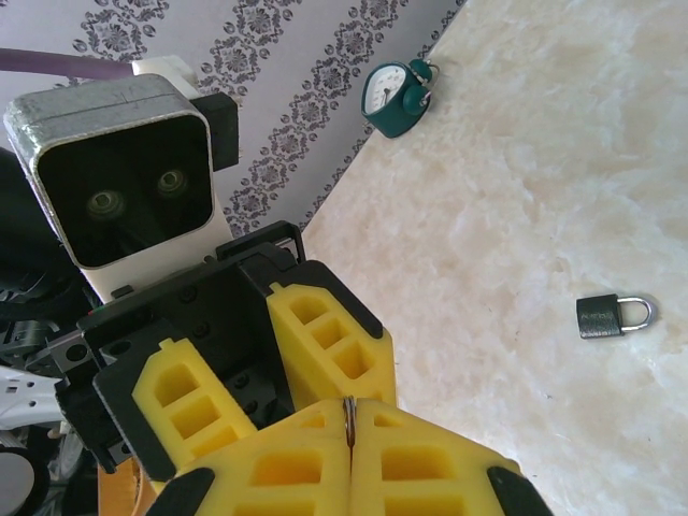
[INFO] measured depth of the small dark lock at (600, 319) (m): 0.318
[INFO] gripper opening for the small dark lock at (600, 319) (m): 0.031
